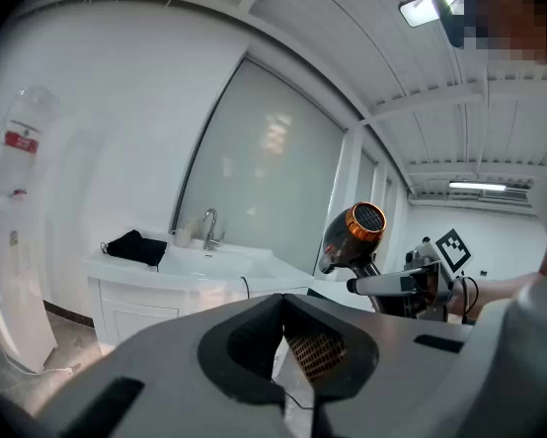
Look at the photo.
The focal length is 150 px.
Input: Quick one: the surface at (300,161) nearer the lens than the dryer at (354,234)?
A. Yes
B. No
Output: B
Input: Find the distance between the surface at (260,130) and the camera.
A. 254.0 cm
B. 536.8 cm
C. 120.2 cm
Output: C
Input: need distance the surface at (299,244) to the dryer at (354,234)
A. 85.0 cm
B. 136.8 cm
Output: B
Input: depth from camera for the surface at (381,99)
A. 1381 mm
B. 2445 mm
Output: A
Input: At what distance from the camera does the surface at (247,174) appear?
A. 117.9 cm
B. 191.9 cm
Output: A
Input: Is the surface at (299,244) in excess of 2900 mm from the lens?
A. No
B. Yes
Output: A
